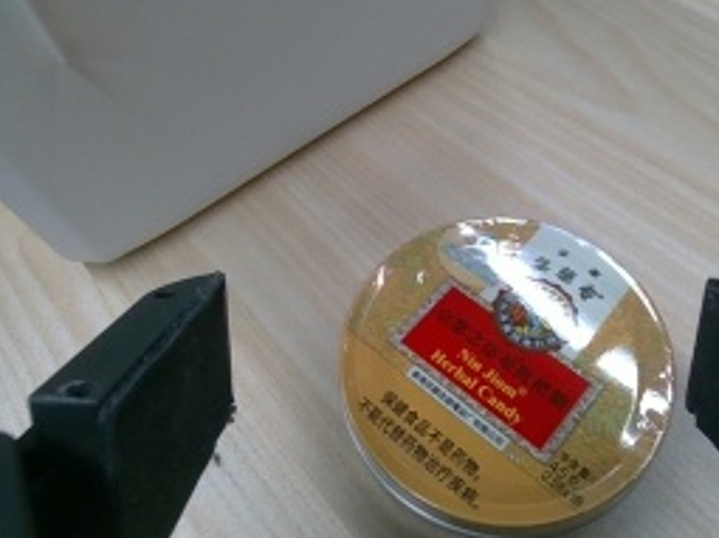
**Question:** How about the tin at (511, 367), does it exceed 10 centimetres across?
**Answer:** no

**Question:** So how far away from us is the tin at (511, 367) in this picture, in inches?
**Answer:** 4.9 inches

